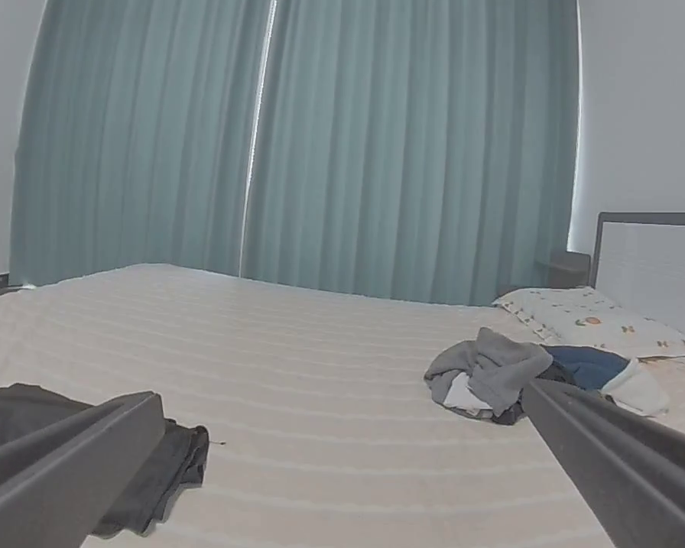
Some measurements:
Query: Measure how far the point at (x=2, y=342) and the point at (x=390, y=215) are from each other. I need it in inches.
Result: 65.0 inches
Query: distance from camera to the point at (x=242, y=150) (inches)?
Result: 76.2 inches
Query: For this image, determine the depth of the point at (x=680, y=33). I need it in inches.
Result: 38.2 inches
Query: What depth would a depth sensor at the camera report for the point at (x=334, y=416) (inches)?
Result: 27.3 inches
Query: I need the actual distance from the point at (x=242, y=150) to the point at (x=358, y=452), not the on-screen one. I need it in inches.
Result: 67.0 inches
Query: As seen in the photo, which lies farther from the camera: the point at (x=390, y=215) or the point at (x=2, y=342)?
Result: the point at (x=390, y=215)
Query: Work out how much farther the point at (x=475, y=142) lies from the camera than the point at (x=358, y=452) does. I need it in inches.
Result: 49.7 inches
